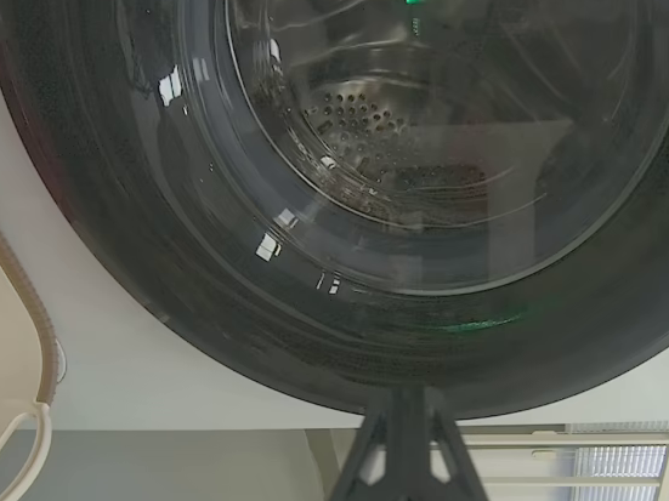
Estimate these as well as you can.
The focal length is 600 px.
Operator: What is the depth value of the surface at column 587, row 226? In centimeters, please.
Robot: 42.7
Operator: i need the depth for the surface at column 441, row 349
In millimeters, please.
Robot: 473
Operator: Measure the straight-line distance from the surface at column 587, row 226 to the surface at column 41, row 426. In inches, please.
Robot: 18.9
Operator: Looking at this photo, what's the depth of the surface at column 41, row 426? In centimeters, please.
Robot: 51.5
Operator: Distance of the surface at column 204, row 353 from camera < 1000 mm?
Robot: Yes
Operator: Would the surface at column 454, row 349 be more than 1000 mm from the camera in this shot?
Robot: No
